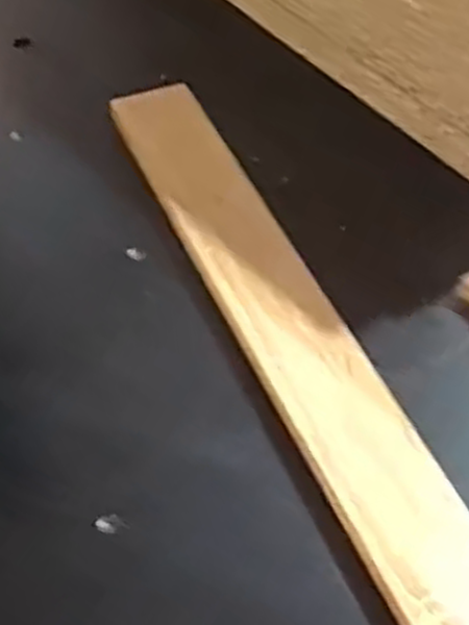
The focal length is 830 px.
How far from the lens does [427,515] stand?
1.183 feet

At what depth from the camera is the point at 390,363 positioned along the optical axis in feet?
1.45

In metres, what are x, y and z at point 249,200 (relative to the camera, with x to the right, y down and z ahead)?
(0.009, -0.062, 0.474)

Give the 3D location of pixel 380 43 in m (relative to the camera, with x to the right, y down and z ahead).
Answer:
(0.097, -0.177, 0.556)

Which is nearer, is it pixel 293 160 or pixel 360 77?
pixel 360 77

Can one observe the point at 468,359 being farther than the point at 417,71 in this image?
No

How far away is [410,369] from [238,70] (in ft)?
2.06

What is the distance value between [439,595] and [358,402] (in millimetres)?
101

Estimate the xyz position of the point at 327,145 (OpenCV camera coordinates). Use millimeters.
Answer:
(112, -197, 997)

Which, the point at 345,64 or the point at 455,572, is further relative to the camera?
the point at 345,64

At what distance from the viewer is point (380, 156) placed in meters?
0.99

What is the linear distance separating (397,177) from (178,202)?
0.57 m

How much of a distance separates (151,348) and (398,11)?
273 mm

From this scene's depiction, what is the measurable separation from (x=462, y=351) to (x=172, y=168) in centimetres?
19.8

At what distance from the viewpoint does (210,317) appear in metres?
0.45

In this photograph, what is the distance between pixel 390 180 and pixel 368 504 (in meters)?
0.69

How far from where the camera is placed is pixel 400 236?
1.01 metres

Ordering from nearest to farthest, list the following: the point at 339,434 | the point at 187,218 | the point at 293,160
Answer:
the point at 339,434, the point at 187,218, the point at 293,160

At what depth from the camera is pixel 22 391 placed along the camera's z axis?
43.7 cm

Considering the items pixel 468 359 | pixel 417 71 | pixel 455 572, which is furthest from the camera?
pixel 417 71

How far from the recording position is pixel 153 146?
511 mm

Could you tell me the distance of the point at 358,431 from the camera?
15.38 inches

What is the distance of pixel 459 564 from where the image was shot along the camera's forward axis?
13.55 inches
